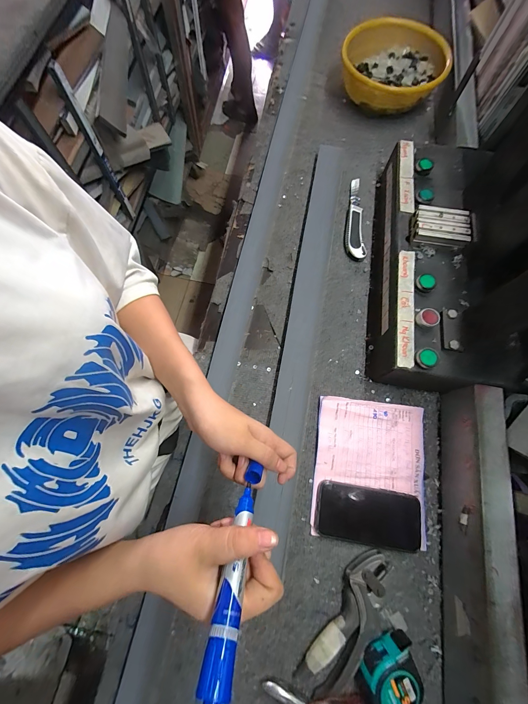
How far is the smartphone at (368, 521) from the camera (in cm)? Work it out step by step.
Opposite edges: (315, 508), (421, 526)
Actual size across the view ≈ 15.4 cm
Apparent size = √((421 − 315)² + (526 − 508)²) = 108 px
Focal length ≈ 270 px
Distance from the camera = focal length × actual size / apparent size = 270 × 15.4 / 108 = 38.5 cm
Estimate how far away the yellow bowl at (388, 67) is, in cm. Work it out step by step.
Opposite edges: (340, 61), (452, 61)
Actual size across the view ≈ 25.2 cm
Apparent size = 452 − 340 = 112 px
Distance from the camera = focal length × actual size / apparent size = 270 × 25.2 / 112 = 60.8 cm
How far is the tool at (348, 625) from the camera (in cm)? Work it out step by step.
Opposite edges: (382, 552), (310, 701)
Actual size across the view ≈ 21.1 cm
Apparent size = √((382 − 310)² + (701 − 552)²) = 165 px
Distance from the camera = focal length × actual size / apparent size = 270 × 21.1 / 165 = 34.5 cm
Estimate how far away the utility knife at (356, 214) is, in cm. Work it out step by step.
Opposite edges: (352, 179), (360, 261)
Actual size across the view ≈ 16.3 cm
Apparent size = √((360 − 352)² + (261 − 179)²) = 82 px
Distance from the camera = focal length × actual size / apparent size = 270 × 16.3 / 82 = 53.7 cm
